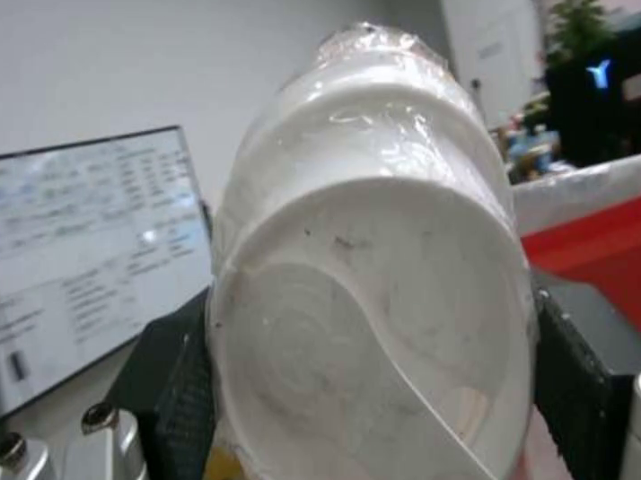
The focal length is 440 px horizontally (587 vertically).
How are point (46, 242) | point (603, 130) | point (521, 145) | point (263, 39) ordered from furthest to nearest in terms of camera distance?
point (263, 39) > point (521, 145) > point (46, 242) > point (603, 130)

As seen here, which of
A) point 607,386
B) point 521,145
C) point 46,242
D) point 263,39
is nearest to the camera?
point 607,386

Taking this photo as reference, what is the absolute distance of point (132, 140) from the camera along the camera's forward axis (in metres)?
2.59

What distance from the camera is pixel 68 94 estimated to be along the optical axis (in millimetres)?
2432

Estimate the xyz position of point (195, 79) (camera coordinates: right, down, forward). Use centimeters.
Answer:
(-89.5, -86.2, 315.8)

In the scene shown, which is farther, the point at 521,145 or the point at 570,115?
the point at 521,145

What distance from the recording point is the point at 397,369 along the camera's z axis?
0.10 m

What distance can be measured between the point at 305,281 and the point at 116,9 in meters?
3.14

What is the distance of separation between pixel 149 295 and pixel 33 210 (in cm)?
67.0

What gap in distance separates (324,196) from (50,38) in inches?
112.77

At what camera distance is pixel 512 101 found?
4.73 metres

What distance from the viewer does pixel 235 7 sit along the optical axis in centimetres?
361.7

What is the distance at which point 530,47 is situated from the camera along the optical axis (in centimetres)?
456.3

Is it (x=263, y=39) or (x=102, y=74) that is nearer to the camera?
(x=102, y=74)

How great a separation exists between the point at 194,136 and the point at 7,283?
1.41 meters

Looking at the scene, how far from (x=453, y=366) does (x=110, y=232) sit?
8.400 ft

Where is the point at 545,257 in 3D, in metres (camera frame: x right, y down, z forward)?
(0.133, 0.008, 0.255)

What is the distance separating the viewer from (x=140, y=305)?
2.46 m

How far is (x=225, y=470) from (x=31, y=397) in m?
0.90

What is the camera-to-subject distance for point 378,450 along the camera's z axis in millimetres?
107

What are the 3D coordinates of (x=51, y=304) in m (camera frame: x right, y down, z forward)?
(-1.280, 0.232, 2.074)

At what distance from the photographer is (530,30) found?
178.98 inches
